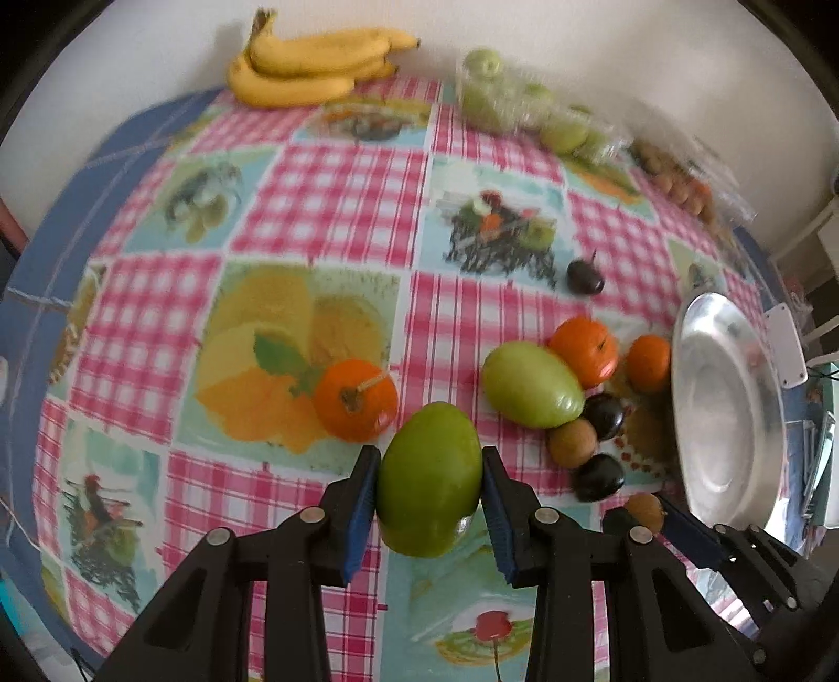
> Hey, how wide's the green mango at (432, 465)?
3.3 centimetres
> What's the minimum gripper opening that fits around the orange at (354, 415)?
3.5 centimetres
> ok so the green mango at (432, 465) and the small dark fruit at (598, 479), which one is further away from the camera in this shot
the small dark fruit
